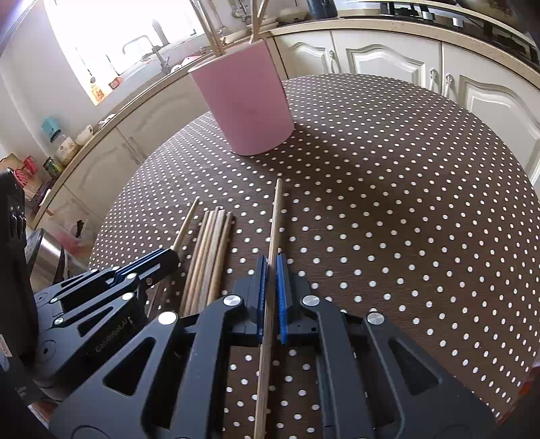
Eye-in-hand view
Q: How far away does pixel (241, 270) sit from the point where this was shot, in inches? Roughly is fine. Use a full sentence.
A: The depth of pixel (241, 270) is 6 inches.
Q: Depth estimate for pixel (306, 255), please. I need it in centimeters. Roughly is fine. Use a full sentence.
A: Along the camera's viewing axis, pixel (306, 255) is 13 centimeters out.
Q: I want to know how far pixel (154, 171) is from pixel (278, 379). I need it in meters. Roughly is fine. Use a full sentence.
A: Between pixel (154, 171) and pixel (278, 379), the distance is 0.32 meters.
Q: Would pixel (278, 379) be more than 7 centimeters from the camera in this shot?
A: yes
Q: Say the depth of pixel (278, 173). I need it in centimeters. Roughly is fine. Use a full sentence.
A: Pixel (278, 173) appears at a camera distance of 19 centimeters.
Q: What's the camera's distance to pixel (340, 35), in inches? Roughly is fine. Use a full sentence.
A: The estimated depth of pixel (340, 35) from the camera is 20 inches.
